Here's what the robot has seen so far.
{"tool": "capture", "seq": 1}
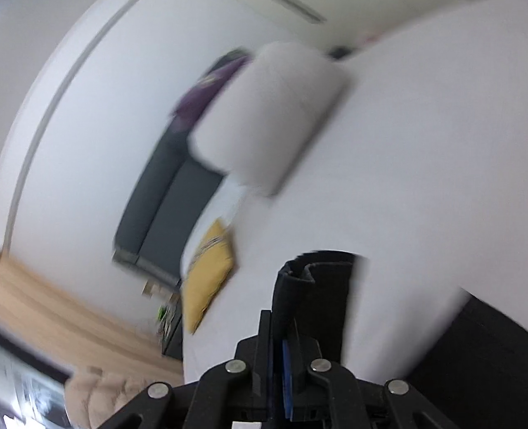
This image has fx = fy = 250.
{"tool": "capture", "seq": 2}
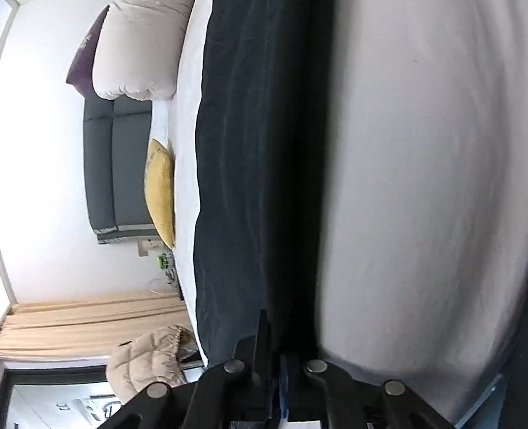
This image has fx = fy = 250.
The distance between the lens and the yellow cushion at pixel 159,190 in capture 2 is 1075 millimeters.
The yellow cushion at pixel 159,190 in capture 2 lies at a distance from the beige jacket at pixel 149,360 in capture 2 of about 1103 millimeters.
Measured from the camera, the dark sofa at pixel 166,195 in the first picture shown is 2118 millimeters away.
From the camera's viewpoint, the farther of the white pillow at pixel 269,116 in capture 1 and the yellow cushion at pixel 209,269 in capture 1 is the yellow cushion.
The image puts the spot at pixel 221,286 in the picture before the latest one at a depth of 1050 millimeters.
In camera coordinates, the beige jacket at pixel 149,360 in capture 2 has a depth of 1323 millimeters.
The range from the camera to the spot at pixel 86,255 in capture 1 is 2068 millimeters.
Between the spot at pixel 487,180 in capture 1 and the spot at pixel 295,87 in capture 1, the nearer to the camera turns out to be the spot at pixel 487,180 in capture 1.
